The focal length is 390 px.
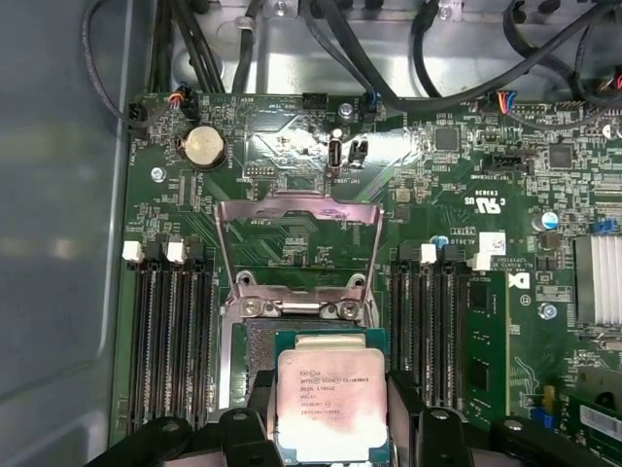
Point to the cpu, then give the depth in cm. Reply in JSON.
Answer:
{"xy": [332, 394], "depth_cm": 15.1}

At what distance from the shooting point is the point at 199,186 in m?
0.20

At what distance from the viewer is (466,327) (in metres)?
0.18

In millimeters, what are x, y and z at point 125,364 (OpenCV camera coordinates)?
(-89, 62, 187)

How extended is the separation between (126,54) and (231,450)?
193mm

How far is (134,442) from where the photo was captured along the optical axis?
9.9 centimetres

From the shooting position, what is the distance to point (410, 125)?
0.20 metres

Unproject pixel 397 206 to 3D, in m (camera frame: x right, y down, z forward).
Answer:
(0.045, -0.016, 0.195)

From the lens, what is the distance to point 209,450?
9.9 cm

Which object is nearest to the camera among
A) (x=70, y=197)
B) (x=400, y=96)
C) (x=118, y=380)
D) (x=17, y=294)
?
(x=17, y=294)

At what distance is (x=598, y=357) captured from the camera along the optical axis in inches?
7.33

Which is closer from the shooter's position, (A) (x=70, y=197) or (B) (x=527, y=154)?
(A) (x=70, y=197)

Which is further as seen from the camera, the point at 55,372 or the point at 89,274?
the point at 89,274

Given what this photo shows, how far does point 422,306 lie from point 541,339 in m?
0.06

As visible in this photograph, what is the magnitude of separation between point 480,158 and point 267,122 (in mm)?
111

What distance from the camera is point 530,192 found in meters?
0.20

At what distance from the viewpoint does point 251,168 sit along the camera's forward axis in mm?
197

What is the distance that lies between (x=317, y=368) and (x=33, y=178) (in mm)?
126
